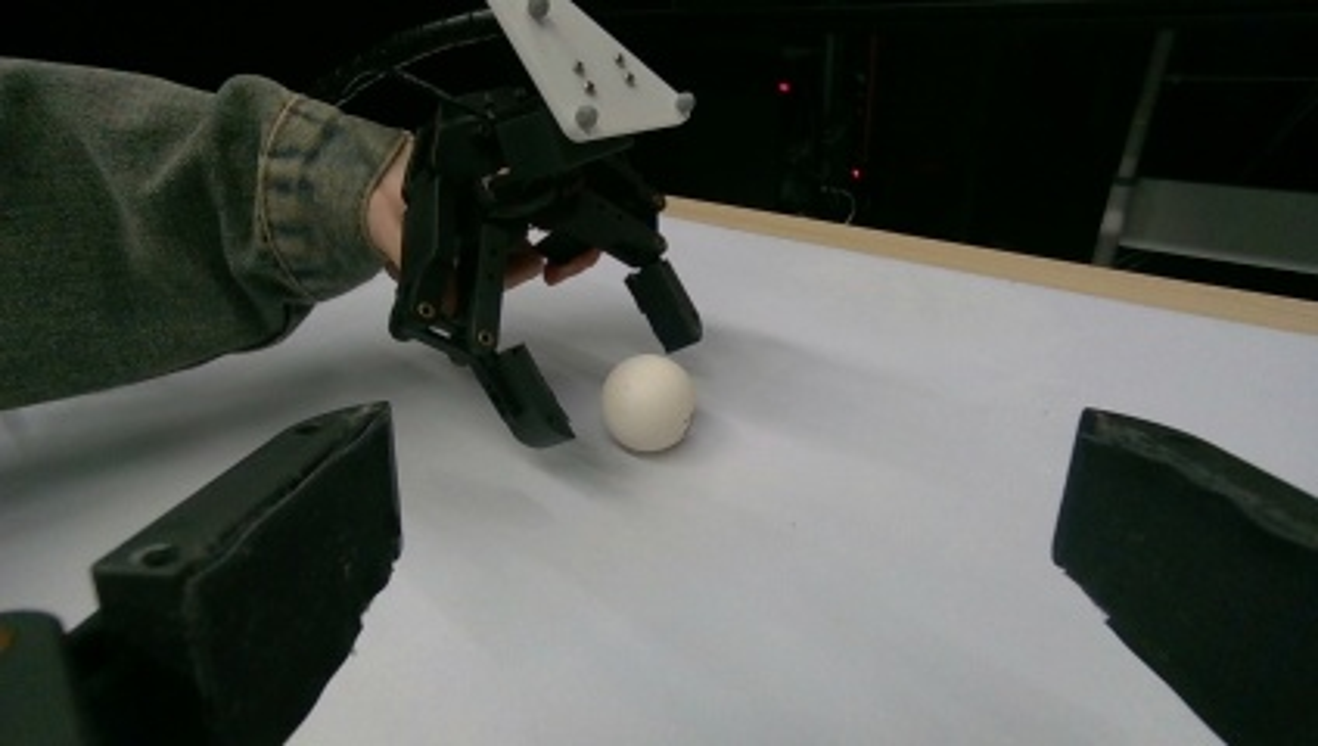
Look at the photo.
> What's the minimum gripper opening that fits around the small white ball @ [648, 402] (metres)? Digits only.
0.038
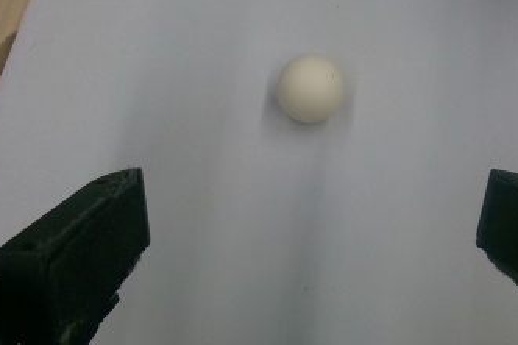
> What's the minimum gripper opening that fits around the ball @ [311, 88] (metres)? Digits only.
0.041
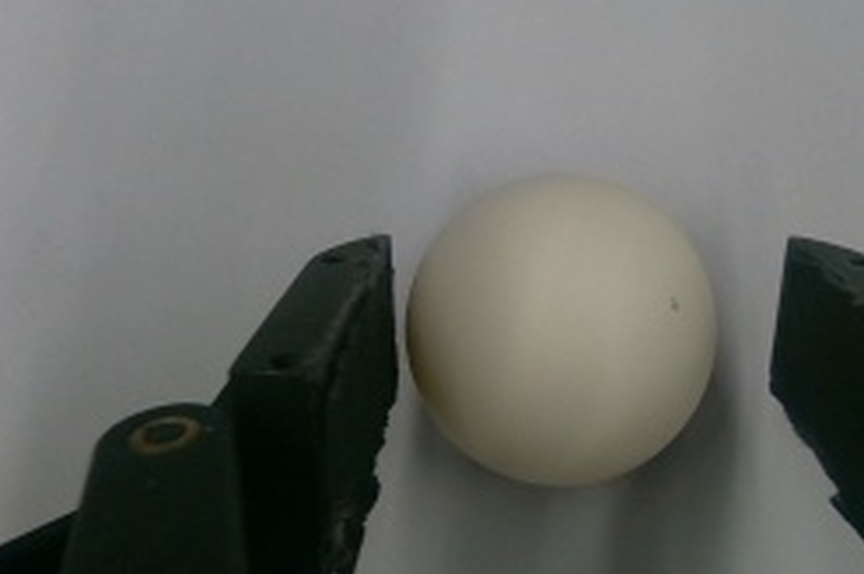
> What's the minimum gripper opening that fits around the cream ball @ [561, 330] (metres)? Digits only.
0.033
